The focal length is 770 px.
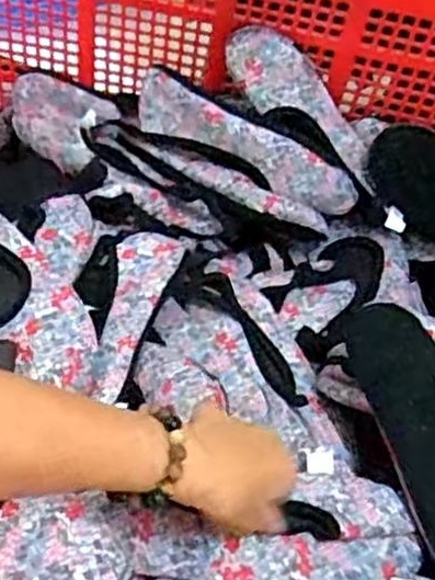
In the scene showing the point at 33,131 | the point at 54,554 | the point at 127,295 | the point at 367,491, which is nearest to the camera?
the point at 54,554

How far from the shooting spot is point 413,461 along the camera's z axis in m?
0.657

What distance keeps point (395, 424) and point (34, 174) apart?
18.25 inches

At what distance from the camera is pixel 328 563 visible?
0.571 m

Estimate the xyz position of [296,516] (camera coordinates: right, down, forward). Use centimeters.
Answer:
(5.8, 16.7, 57.9)

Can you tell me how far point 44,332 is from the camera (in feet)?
2.126

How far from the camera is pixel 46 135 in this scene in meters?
0.850

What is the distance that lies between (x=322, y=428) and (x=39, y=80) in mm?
536

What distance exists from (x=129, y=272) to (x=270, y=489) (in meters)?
0.313

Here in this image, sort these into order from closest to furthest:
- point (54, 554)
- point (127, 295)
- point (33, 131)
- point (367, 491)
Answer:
point (54, 554), point (367, 491), point (127, 295), point (33, 131)

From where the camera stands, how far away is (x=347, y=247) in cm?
87.4

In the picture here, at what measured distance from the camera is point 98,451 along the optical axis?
0.398 metres

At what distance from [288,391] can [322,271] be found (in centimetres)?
16.3

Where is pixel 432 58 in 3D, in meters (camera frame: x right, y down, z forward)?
(0.234, -0.253, 0.845)

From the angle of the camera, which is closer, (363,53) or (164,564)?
(164,564)

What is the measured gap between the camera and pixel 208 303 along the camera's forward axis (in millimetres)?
754

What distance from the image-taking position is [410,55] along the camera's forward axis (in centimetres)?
84.4

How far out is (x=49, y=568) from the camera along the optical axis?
17.89 inches

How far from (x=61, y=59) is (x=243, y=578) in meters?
0.642

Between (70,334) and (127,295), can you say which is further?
(127,295)

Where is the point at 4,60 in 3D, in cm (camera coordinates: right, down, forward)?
(-26.6, -28.6, 94.0)

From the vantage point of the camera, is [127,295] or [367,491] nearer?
[367,491]

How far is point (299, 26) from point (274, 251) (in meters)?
0.251
